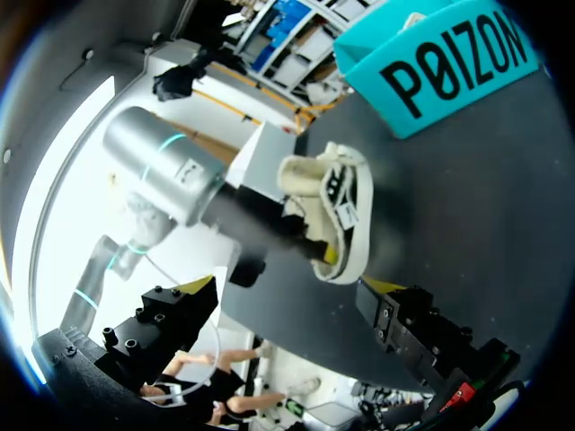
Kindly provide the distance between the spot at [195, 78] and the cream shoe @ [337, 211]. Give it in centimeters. 217.4 cm
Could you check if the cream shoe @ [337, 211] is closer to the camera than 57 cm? Yes
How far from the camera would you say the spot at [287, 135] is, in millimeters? 677 mm
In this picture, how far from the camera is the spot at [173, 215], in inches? 7.5 in
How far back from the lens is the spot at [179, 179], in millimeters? 175 mm
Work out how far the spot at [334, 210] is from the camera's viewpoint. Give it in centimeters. 25.4 cm
